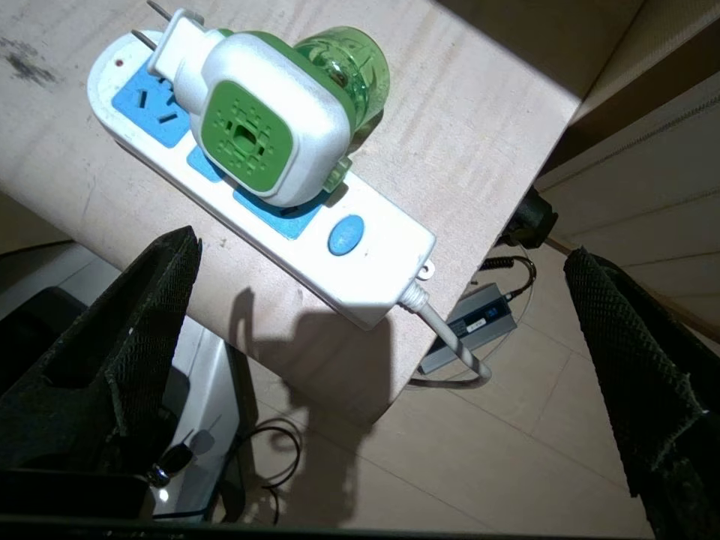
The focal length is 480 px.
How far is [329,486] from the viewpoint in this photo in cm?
87.4

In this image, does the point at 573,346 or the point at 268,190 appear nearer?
the point at 268,190

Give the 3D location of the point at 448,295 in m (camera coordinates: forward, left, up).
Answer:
(0.245, -0.044, -0.013)

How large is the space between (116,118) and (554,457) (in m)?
0.96

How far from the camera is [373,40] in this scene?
0.843 feet

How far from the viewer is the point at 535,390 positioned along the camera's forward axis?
940mm

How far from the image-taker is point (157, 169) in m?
0.22

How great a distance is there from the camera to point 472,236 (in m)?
0.25

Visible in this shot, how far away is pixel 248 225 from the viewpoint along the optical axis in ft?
0.69

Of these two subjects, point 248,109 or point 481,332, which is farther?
point 481,332

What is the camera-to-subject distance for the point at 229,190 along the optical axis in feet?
0.69

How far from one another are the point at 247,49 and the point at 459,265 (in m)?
0.14

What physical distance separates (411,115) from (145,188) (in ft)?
0.46

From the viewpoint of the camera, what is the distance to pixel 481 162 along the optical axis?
10.04 inches

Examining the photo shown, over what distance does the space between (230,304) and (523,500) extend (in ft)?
2.85

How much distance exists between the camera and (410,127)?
9.91 inches

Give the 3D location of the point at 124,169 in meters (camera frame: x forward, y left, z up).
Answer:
(0.232, 0.115, 0.049)

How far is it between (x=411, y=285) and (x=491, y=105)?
0.367 feet

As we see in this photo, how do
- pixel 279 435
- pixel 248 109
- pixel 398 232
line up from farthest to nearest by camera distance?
pixel 279 435 > pixel 398 232 > pixel 248 109

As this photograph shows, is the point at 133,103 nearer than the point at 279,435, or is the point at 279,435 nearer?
the point at 133,103

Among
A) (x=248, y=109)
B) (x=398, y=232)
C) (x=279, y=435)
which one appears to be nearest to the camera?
(x=248, y=109)

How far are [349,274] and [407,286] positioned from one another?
0.087 feet

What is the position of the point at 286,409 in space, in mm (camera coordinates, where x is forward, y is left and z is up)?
(885, 136, -258)
